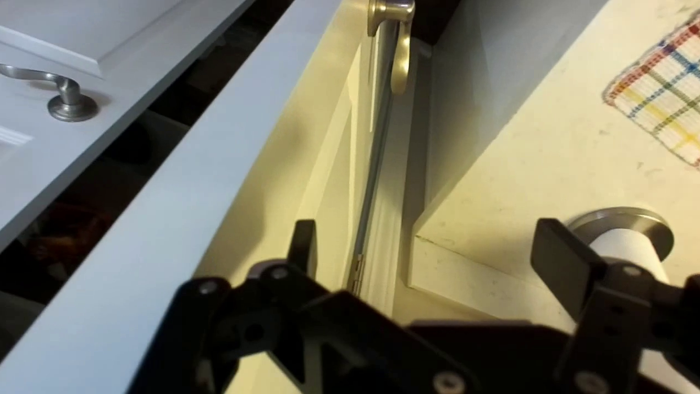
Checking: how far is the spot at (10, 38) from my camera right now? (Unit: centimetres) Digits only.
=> 70.3
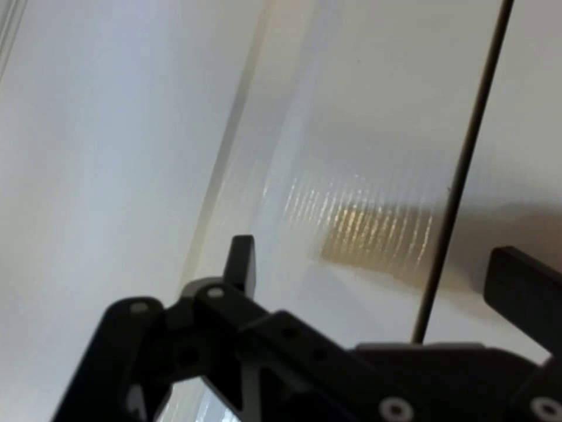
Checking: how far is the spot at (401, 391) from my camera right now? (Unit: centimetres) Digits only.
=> 7.3
